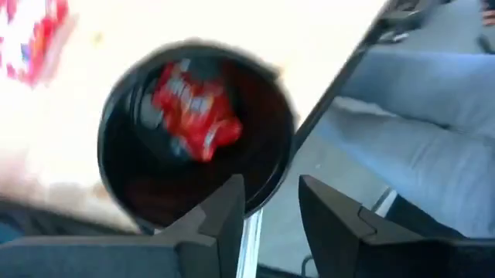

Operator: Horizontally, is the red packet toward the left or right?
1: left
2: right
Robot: 1
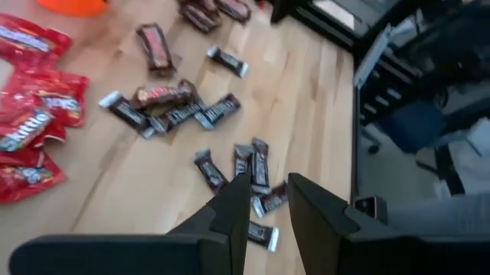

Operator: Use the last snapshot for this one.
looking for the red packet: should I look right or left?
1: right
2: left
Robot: 2
